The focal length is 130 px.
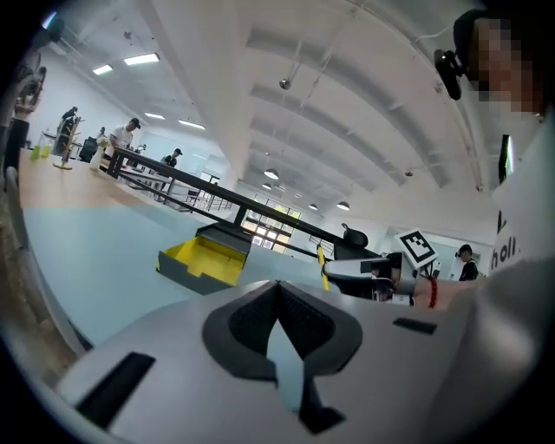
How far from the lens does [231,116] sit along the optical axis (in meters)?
2.66

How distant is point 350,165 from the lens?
3.92m

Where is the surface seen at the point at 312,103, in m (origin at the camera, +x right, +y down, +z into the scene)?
(0.832, -2.774, 2.437)

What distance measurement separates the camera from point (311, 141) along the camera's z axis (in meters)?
3.66

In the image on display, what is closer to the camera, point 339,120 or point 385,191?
point 339,120

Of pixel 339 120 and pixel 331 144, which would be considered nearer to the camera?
pixel 339 120

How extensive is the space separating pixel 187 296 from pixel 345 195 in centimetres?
647.4

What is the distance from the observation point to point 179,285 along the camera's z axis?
0.24m

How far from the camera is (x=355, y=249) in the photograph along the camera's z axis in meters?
0.95

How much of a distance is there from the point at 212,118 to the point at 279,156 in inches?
120.07

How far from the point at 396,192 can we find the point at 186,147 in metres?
8.08

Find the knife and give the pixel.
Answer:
[321, 264]

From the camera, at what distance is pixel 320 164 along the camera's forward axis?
14.715 feet

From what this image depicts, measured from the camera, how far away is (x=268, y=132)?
12.678ft

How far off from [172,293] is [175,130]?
626.7 centimetres

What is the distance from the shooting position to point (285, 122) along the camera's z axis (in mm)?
3287

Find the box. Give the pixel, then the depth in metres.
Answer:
[204, 261], 0.372 metres

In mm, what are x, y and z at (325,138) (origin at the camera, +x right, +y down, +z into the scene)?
(1409, -2414, 3344)

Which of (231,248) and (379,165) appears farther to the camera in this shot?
(379,165)
